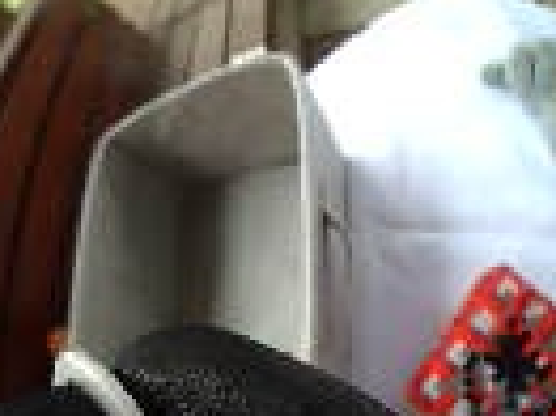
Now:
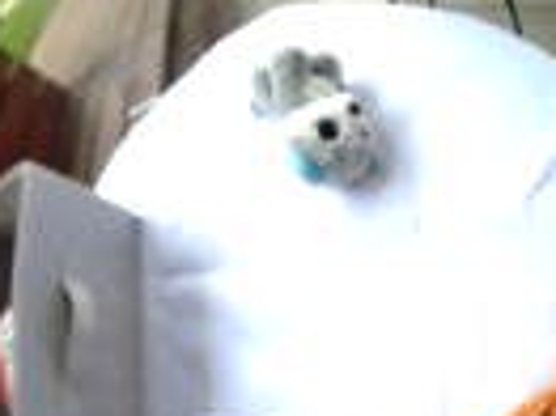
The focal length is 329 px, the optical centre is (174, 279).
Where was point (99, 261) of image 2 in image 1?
[334, 202]
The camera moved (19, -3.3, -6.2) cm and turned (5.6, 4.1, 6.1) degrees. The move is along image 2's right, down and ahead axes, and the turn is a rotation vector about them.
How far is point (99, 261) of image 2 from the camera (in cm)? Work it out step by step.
Match in image 1: (334, 202)
Lens distortion: too large to triangulate
Depth ≈ 33.8 cm
